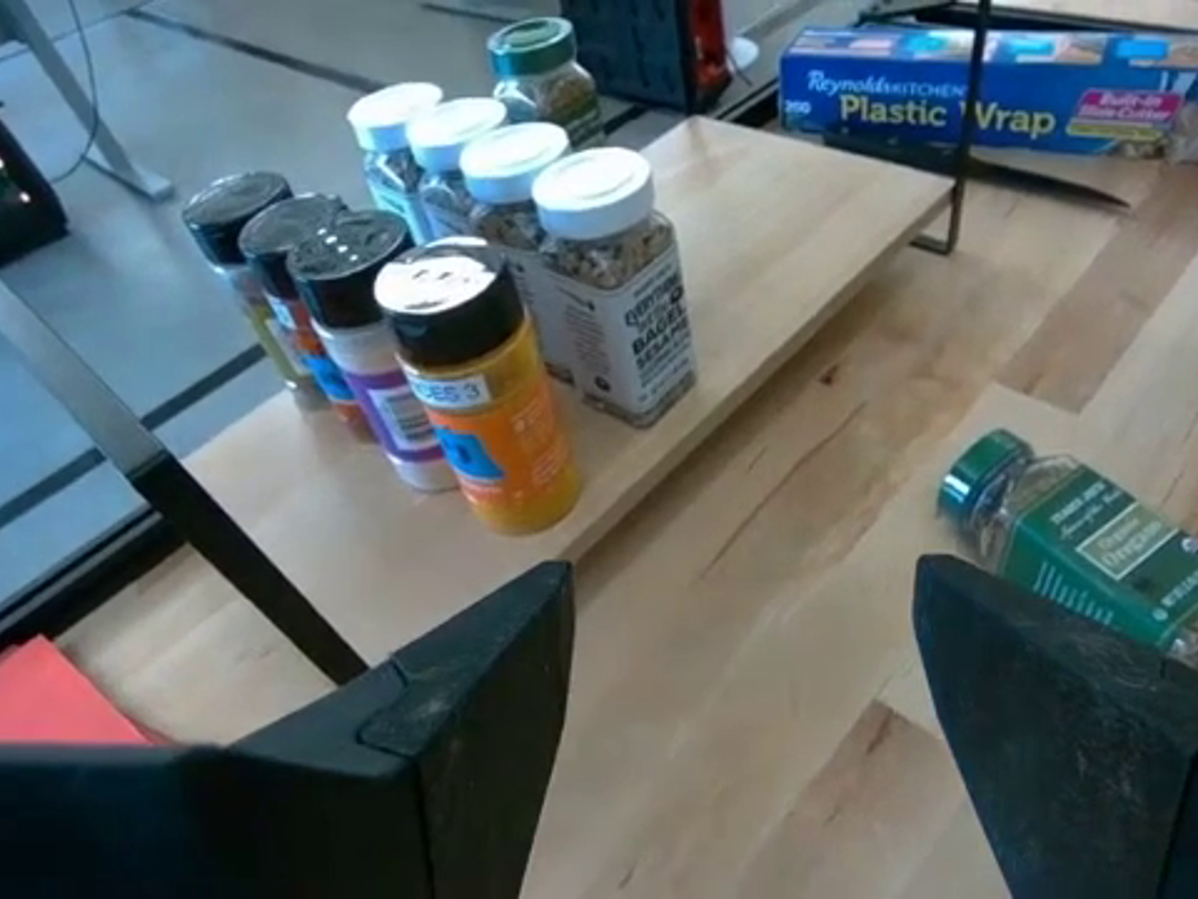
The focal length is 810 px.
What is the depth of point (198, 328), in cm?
203.4
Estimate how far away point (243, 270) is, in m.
0.33
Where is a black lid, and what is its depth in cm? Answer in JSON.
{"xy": [238, 196], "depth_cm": 33.7}
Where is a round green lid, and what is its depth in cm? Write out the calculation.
Location: (997, 448)
Edges: (941, 512), (1015, 434)
Span in the image = √((1015 - 941)² + (512 - 434)²) = 108 px
Physical span ≈ 4.3 cm
Depth = focal length × physical span / span in the image = 810 × 4.3 / 108 = 32.2 cm
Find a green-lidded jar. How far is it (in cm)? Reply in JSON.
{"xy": [1069, 538], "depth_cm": 28.7}
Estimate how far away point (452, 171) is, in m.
0.34
